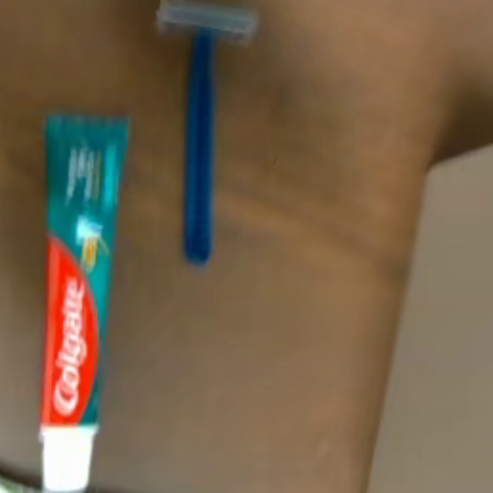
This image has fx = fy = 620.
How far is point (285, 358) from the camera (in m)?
0.278
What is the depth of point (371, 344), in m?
0.293
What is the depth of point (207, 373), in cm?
26.6
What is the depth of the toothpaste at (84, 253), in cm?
24.2
